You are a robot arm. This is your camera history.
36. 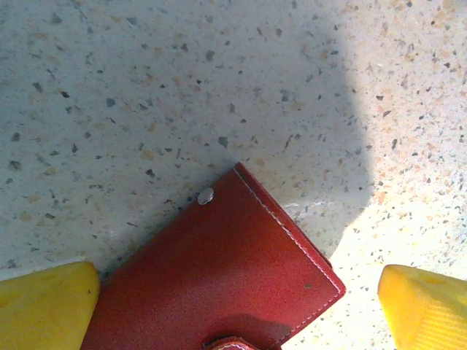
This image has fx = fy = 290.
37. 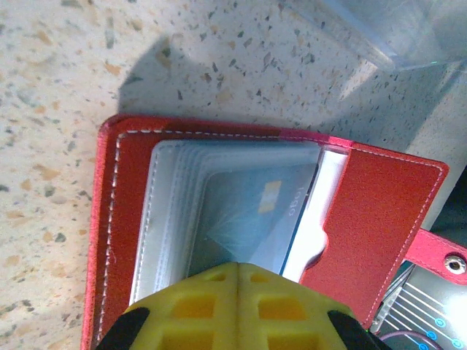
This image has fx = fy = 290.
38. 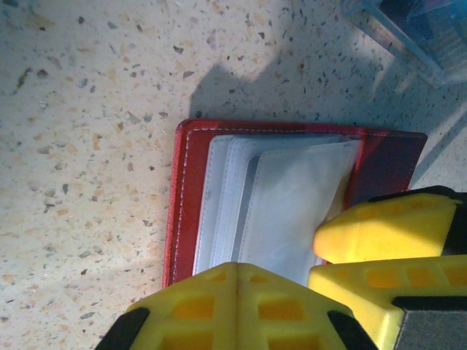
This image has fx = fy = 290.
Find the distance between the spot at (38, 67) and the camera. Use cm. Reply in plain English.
Depth: 7 cm.
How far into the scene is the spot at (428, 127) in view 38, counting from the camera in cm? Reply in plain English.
Depth: 19 cm.
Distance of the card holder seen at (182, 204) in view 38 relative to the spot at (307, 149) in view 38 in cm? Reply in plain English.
6 cm
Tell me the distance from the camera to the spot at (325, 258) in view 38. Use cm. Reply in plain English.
I'd say 15 cm.
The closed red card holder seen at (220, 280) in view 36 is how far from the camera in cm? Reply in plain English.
The camera is 10 cm from the closed red card holder seen at (220, 280) in view 36.
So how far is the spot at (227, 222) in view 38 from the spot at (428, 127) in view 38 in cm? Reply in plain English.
My estimate is 16 cm.
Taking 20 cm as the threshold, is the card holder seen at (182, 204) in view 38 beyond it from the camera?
no
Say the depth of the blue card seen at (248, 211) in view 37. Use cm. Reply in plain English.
Roughly 9 cm from the viewpoint.
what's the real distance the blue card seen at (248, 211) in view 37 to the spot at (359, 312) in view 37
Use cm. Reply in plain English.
Around 11 cm, point to point.
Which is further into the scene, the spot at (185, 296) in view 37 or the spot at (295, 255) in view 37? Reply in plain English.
The farther one is the spot at (295, 255) in view 37.
